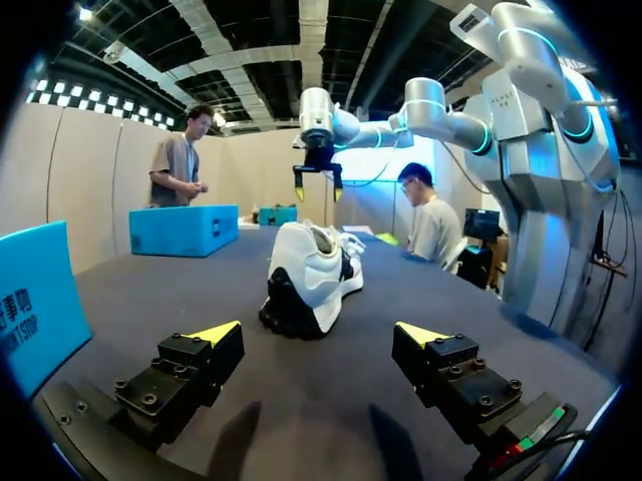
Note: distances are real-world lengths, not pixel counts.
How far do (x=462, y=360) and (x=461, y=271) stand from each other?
8.537 feet

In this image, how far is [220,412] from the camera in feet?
0.353

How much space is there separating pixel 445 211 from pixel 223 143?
2857mm

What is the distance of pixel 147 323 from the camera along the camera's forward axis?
0.195 meters

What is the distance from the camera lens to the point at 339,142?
2.107 feet

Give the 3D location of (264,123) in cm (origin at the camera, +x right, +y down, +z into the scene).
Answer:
(-162.7, -360.1, 538.1)

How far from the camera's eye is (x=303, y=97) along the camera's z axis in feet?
1.790

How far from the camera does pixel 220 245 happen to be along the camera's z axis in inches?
25.44

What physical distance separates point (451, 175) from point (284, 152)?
217.2cm

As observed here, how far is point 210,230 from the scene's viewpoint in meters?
0.559

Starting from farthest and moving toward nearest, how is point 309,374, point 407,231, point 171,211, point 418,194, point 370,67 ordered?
point 370,67 > point 407,231 > point 418,194 > point 171,211 > point 309,374

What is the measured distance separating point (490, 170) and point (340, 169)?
1.647 ft

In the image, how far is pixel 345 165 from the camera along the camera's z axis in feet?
7.039

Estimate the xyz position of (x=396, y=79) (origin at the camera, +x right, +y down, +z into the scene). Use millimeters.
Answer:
(1865, -4008, 3701)

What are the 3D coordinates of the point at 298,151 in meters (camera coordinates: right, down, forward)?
(-0.256, -1.146, 2.408)

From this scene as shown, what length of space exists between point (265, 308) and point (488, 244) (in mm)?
2693

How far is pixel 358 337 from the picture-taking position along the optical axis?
0.740 feet

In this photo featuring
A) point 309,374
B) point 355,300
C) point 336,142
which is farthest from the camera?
point 336,142

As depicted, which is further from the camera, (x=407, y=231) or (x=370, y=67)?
(x=370, y=67)

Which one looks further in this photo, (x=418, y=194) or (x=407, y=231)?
(x=407, y=231)

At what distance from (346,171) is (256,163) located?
1.191 metres

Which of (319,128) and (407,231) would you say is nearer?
(319,128)

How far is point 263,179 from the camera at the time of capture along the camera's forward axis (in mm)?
2538
